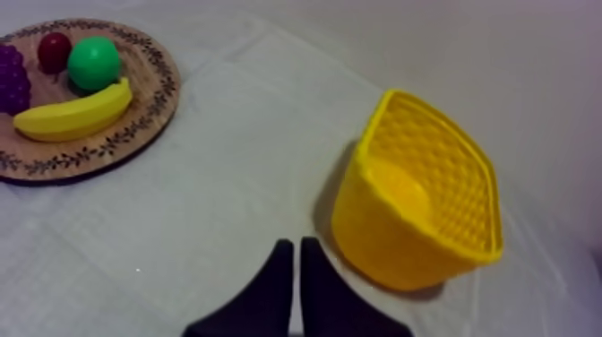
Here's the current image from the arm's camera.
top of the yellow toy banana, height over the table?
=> Its top is 4.0 cm up.
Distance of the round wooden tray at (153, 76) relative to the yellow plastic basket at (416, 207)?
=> Around 38.5 cm.
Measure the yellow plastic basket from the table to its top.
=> Its top is 10.9 cm up.
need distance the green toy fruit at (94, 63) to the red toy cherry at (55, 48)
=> The distance is about 7.6 cm.
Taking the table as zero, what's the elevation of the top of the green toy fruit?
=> Its top is 6.2 cm up.
